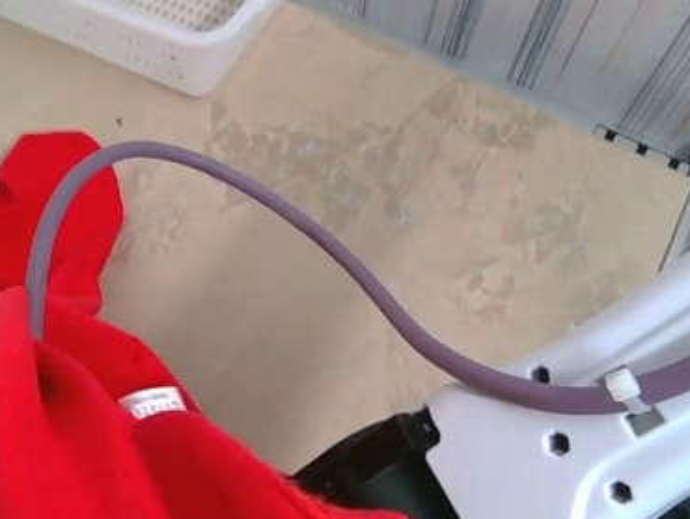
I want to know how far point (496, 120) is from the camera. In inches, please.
26.6 inches
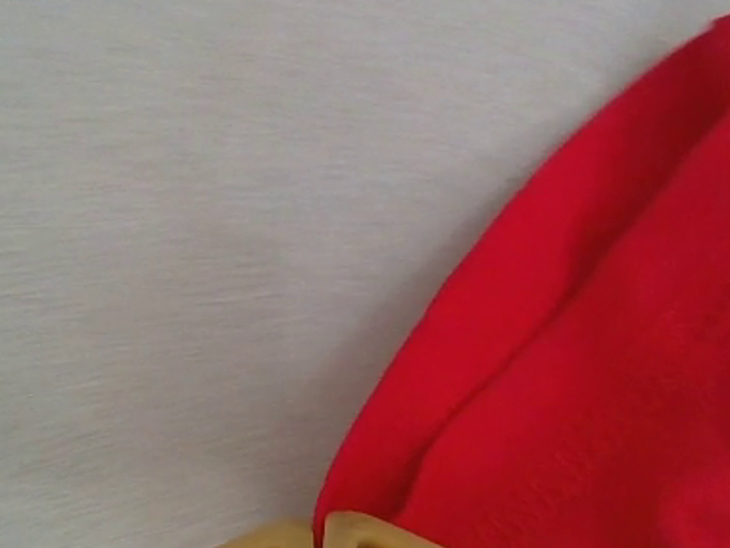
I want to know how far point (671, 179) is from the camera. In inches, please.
4.9 inches
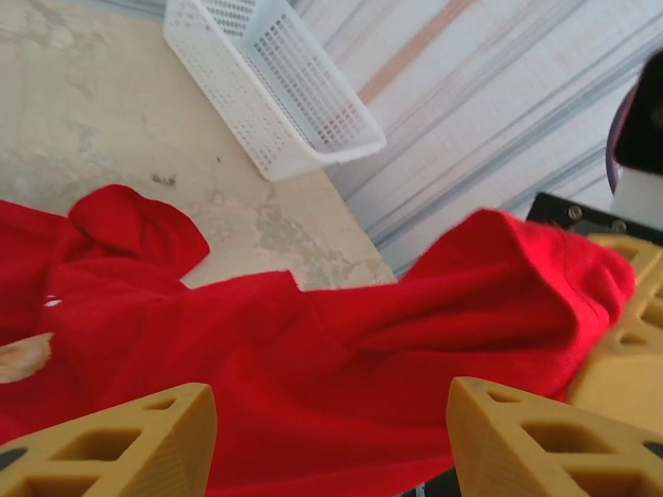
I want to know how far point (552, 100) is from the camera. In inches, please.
23.3 inches
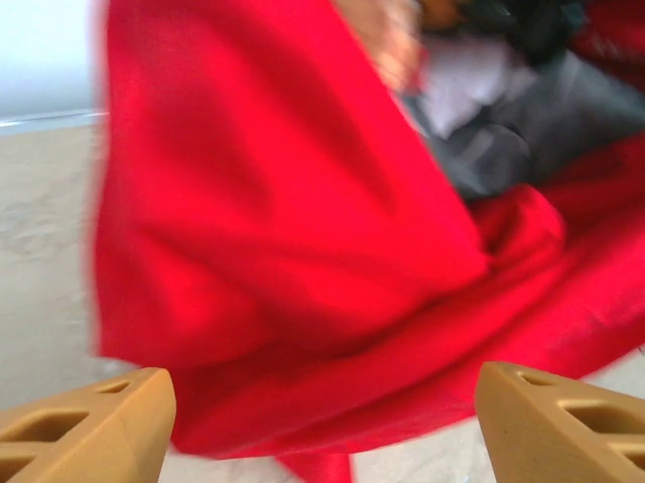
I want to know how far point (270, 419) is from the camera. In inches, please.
5.7 inches
